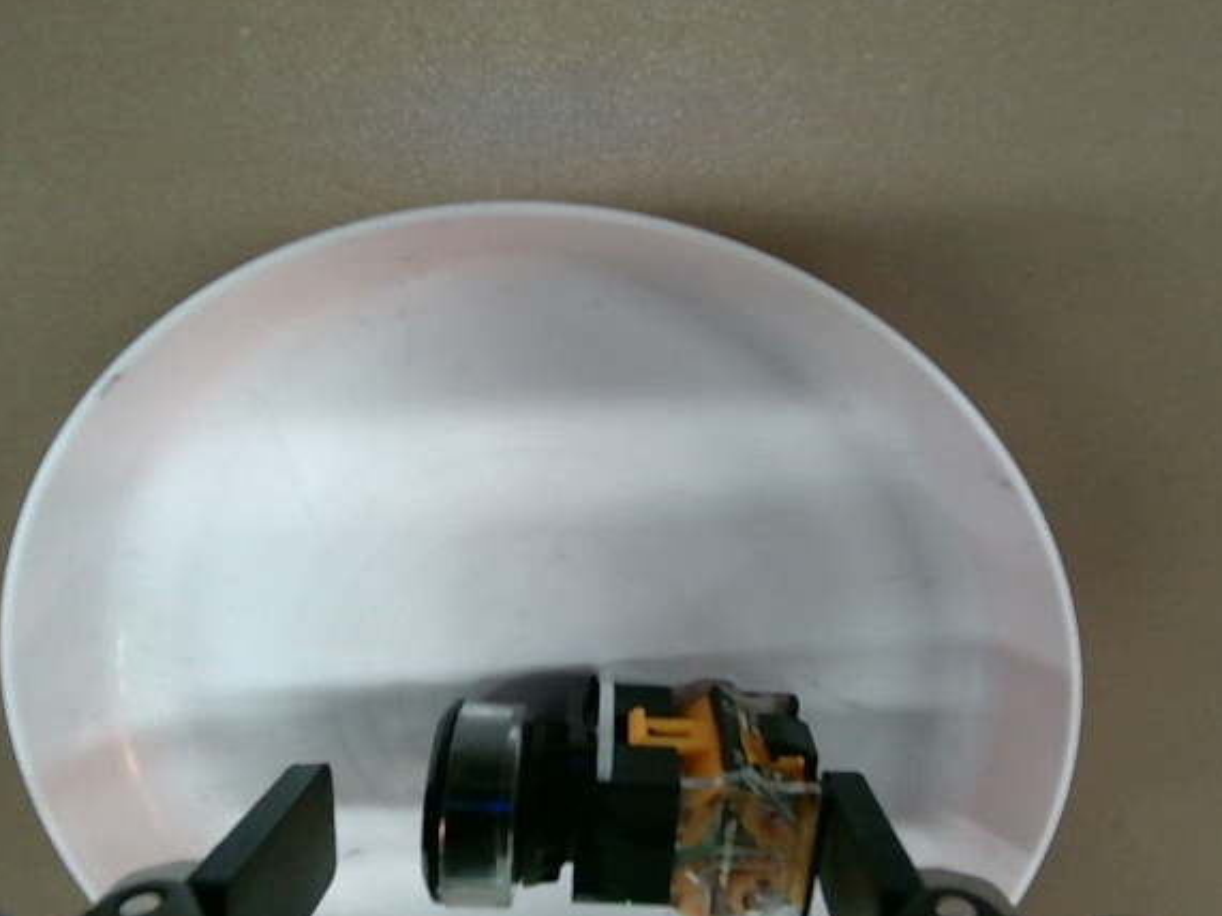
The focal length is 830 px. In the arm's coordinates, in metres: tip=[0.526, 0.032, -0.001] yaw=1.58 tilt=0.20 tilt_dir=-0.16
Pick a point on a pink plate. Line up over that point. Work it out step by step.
Pink plate: pixel (527, 441)
Spot straight below the gripper: (584, 790)
Gap right in the image ~ -0.007 m
Gap up in the image ~ 0.071 m
Image right, in the arm's axes = (cos(yaw), sin(yaw)) = (cos(1.58), sin(1.58)) = (-0.009, 1.000)
Image up, in the arm's axes = (-sin(yaw), cos(yaw)) = (-1.000, -0.009)
Move = gap right * image right + gap up * image up = -0.007 * (-0.009, 1.000) + 0.071 * (-1.000, -0.009) = (-0.071, -0.008) m
New position = tip + move = (0.526, 0.032) + (-0.071, -0.008) = (0.455, 0.024) m
Length of the move = sqrt((-0.071)**2 + (-0.008)**2) = 0.071 m
Lined up to begin with (within 0.02 m)? 0.071 >= 0.02, so no
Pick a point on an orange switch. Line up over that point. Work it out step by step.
Orange switch: pixel (634, 807)
Spot straight below the gripper: (584, 790)
Gap right in the image ~ 0.011 m
Gap up in the image ~ 0.016 m (measured in the arm's xy plane; from this camera angle, the point appears below the landing spot)
Image right, in the arm's axes = (cos(yaw), sin(yaw)) = (cos(1.58), sin(1.58)) = (-0.009, 1.000)
Image up, in the arm's axes = (-sin(yaw), cos(yaw)) = (-1.000, -0.009)
Move = gap right * image right + gap up * image up = 0.011 * (-0.009, 1.000) + 0.016 * (-1.000, -0.009) = (-0.016, 0.011) m
New position = tip + move = (0.526, 0.032) + (-0.016, 0.011) = (0.510, 0.043) m
Length of the move = sqrt((-0.016)**2 + 0.011**2) = 0.019 m
Lined up to begin with (within 0.02 m)? 0.019 < 0.02, so yes
